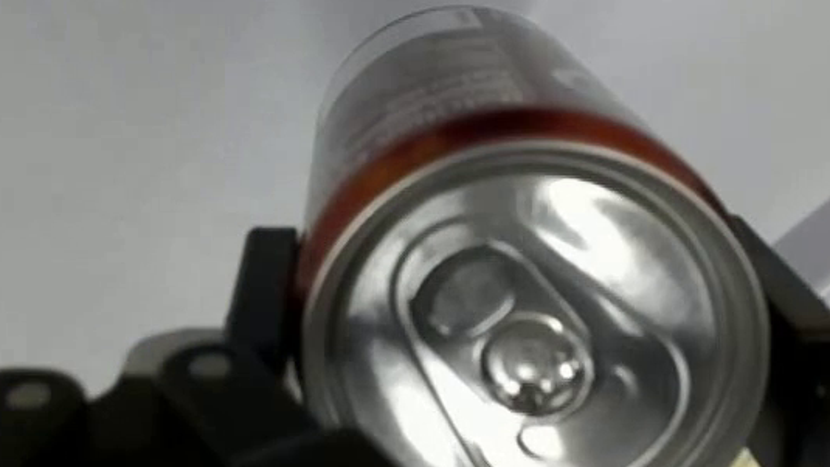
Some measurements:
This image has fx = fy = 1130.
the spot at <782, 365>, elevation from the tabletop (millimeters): 161
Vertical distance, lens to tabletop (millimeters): 281
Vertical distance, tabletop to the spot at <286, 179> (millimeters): 0
